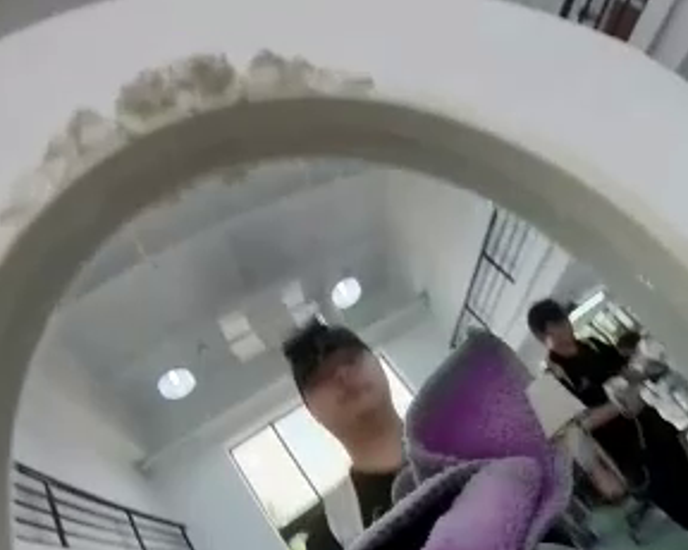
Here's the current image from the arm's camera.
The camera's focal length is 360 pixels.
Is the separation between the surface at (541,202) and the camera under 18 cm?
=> No.
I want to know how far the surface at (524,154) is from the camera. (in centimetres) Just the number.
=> 27.1
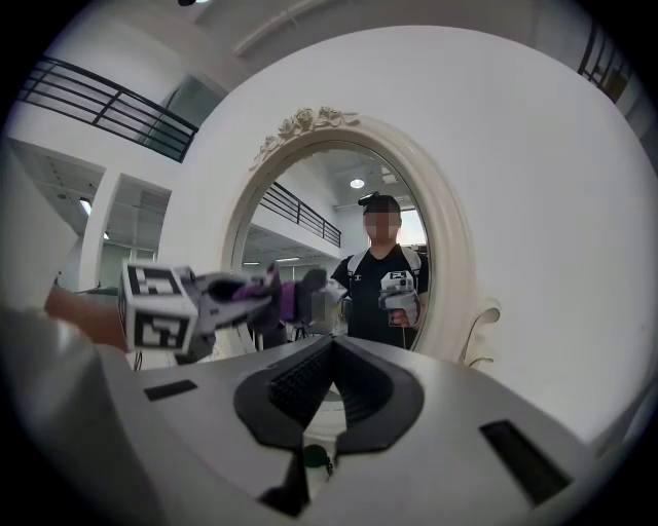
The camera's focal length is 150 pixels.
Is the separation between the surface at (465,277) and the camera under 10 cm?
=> No.
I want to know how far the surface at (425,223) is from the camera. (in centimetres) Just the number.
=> 18.7
